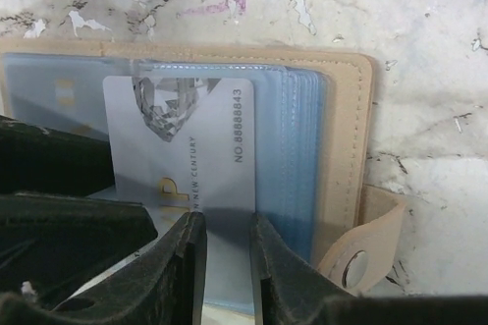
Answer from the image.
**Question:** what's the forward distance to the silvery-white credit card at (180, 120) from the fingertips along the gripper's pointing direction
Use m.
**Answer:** 0.03

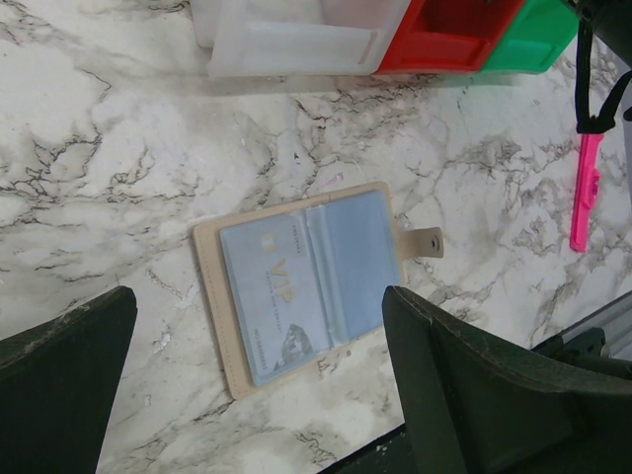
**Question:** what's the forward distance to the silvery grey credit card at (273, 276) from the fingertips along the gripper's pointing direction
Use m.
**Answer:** 0.07

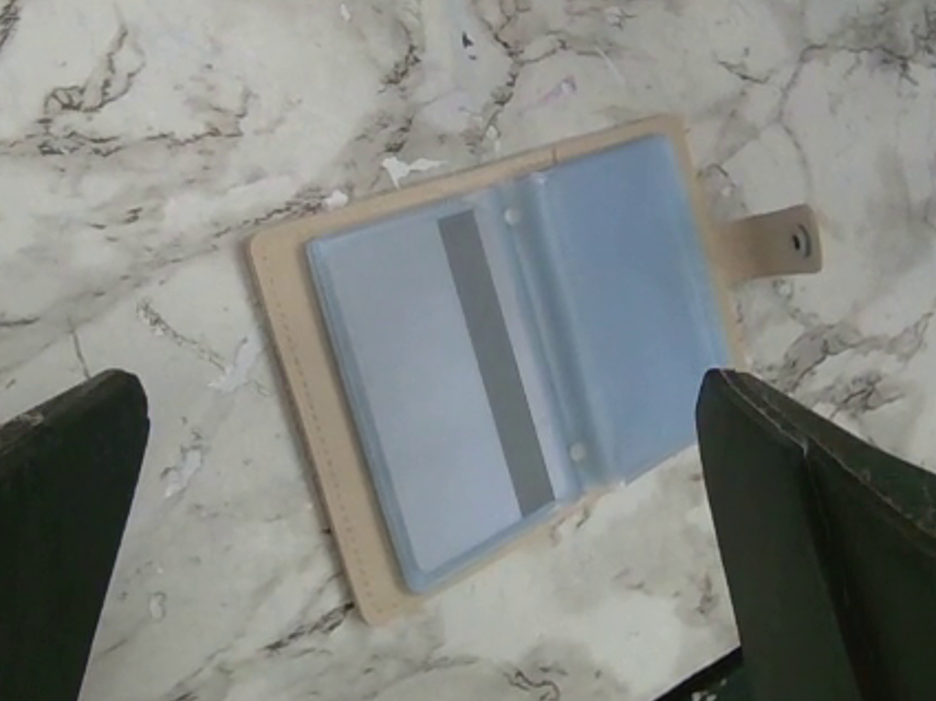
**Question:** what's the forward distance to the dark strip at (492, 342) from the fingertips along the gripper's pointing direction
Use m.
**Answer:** 0.07

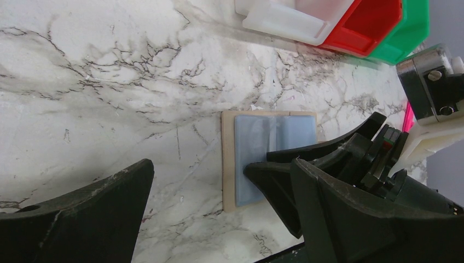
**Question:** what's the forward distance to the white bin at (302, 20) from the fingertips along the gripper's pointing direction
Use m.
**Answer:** 0.17

